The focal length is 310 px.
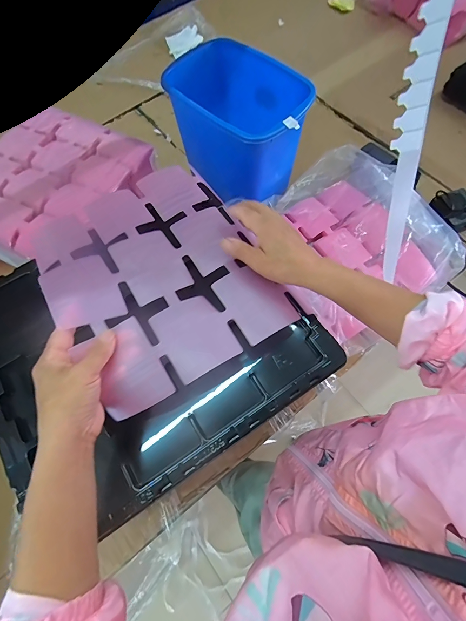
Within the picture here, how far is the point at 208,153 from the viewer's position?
617 millimetres

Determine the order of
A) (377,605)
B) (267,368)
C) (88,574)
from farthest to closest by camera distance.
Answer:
(267,368) > (88,574) > (377,605)

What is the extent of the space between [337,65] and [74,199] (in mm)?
1127

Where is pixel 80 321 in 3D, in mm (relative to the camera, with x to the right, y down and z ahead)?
(-156, 11, 312)

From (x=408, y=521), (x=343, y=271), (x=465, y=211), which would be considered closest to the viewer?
(x=408, y=521)

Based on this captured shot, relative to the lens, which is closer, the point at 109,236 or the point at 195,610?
the point at 109,236

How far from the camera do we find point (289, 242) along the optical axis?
32.8cm

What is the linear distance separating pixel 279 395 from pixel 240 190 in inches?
18.03

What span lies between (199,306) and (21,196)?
1.567ft

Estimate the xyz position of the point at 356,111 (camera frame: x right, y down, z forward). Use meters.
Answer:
(0.483, -0.780, 1.197)

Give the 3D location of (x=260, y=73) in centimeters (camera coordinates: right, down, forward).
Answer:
(5.1, -44.2, 57.0)

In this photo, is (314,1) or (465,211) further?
(314,1)

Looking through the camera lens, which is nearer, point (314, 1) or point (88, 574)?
point (88, 574)

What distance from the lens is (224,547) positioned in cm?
107.2

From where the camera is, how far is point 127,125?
833mm

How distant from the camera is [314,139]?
0.876 meters

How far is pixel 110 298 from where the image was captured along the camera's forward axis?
13.27 inches

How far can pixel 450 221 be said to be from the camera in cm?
61.8

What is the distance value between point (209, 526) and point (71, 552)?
1056 mm

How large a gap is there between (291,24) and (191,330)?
134.6 centimetres

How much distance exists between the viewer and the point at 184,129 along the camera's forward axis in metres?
0.605

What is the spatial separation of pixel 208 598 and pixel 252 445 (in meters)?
0.895

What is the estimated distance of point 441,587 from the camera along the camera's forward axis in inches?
6.59
